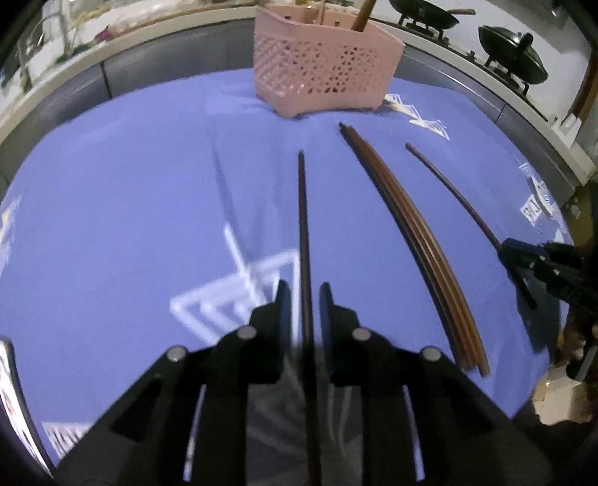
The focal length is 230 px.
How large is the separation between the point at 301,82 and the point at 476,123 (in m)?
0.43

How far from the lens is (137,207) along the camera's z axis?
138mm

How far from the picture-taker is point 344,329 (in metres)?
0.09

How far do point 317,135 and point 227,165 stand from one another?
0.300 feet

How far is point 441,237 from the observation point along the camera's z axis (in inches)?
6.57

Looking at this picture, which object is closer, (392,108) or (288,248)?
(288,248)

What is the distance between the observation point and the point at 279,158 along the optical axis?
180 mm

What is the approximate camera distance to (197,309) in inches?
4.48

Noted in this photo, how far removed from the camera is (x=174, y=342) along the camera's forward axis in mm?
102

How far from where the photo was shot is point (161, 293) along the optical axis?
0.372 feet

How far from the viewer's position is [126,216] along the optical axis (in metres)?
0.13

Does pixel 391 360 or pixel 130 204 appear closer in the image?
pixel 391 360

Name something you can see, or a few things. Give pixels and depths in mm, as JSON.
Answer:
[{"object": "pink lattice utensil basket", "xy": [325, 67], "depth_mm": 179}, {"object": "blue patterned tablecloth", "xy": [131, 206], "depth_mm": 137}, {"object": "dark chopstick", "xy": [304, 224], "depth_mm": 151}]

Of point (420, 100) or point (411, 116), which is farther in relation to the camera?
point (420, 100)

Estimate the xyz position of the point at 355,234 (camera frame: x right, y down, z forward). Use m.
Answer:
(0.036, -0.001, 0.155)

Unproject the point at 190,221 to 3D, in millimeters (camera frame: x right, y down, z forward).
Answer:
(-74, -10, 140)

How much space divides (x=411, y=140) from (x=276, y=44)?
18.1 cm
